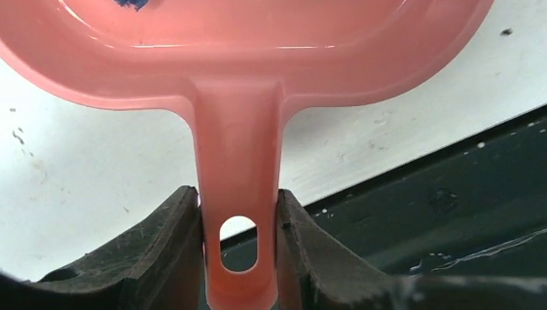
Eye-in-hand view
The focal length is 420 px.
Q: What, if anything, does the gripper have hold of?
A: It is gripping the handle of a pink dustpan.
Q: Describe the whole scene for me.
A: A dark two-fingered gripper holds a pink dustpan by its handle, which has a hole near the end. A bit of dark blue material shows at the top edge, in the pan. Below is a white surface with small specks on it, and beyond its slanted edge is a dark area with pale marks.
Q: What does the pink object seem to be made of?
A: It seems to be made of smooth, shiny plastic.
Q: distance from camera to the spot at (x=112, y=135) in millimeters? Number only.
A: 225
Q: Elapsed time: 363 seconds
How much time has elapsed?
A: 363 seconds have elapsed.
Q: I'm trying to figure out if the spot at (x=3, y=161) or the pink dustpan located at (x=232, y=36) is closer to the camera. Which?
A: pink dustpan located at (x=232, y=36)
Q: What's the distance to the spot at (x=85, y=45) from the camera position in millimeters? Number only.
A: 130
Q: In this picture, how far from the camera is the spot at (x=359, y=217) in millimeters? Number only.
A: 238
